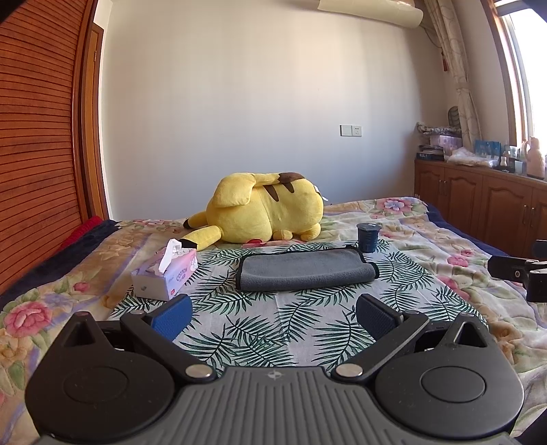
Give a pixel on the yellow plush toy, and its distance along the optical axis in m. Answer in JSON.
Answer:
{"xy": [263, 212], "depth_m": 0.796}

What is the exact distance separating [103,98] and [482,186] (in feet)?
8.897

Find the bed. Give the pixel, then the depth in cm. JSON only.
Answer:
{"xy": [441, 246], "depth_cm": 69.6}

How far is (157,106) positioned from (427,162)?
2059 millimetres

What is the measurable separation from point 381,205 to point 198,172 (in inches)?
49.45

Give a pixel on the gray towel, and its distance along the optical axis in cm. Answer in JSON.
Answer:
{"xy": [306, 271], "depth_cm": 53.8}

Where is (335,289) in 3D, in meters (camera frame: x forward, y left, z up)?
(0.483, -0.116, -0.103)

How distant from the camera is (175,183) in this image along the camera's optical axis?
173.2cm

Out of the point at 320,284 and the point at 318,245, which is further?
the point at 318,245

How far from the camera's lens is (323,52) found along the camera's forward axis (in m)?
1.503

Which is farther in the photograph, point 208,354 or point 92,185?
point 92,185

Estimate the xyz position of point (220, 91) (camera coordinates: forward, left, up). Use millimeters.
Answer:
(1547, 393, 1024)

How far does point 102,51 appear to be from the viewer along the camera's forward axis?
1.263 meters

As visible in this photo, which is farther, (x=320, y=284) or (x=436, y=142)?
(x=436, y=142)

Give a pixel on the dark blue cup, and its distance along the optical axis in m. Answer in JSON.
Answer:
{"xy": [368, 237], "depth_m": 0.635}

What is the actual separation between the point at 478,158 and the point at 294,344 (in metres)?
1.645

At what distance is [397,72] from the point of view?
156.7cm

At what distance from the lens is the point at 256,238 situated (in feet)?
2.597

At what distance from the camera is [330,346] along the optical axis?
330mm

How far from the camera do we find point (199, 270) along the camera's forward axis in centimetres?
58.5

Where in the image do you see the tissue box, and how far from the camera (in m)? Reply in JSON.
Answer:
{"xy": [166, 272], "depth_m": 0.451}

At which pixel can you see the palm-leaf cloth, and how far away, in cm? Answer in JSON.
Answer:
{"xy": [260, 329], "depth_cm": 37.9}

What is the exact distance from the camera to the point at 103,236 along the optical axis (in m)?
0.766
